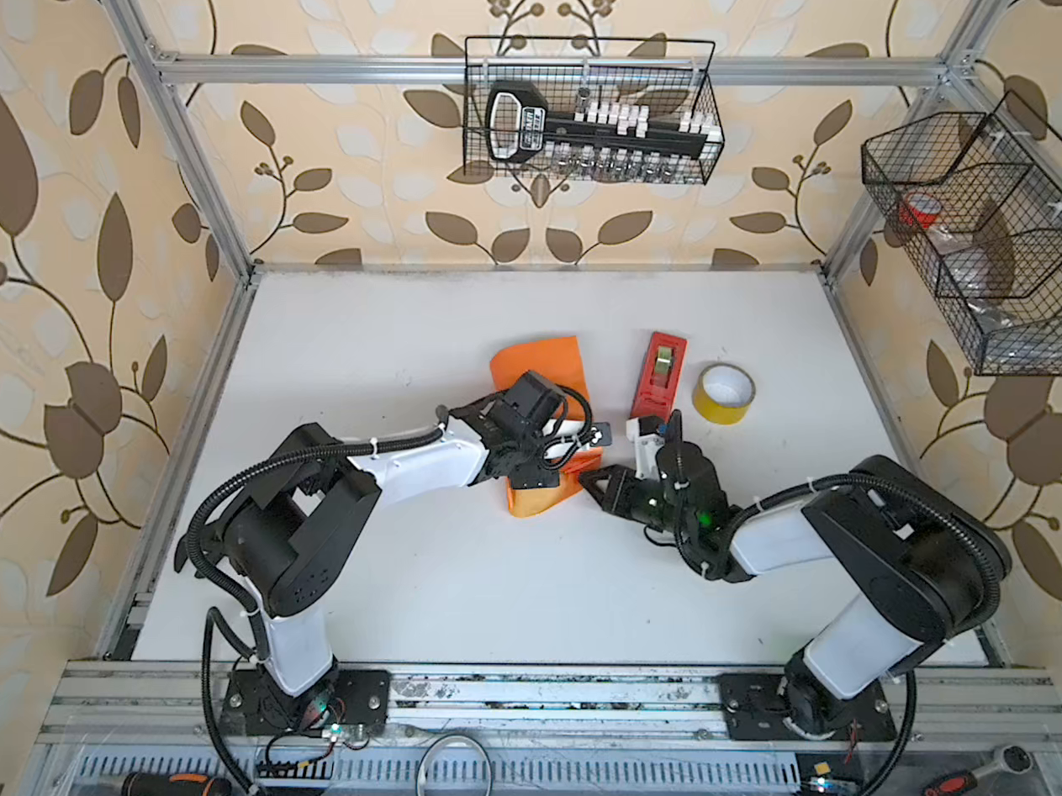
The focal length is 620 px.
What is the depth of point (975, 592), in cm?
46.4
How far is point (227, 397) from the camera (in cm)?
106.8
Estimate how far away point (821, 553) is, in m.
0.560
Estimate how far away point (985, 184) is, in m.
0.832
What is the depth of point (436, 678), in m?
0.786
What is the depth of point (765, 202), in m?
1.123
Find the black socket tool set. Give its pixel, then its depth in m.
(599, 139), 0.857 m
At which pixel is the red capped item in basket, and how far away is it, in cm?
(914, 207), 88.3 cm
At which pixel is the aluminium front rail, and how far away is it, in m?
(92, 704), 0.771 m
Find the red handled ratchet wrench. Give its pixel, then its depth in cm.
(1017, 759), 70.7 cm
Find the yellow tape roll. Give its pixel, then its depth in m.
(723, 392), 1.031 m
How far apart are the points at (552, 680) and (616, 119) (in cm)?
73.4
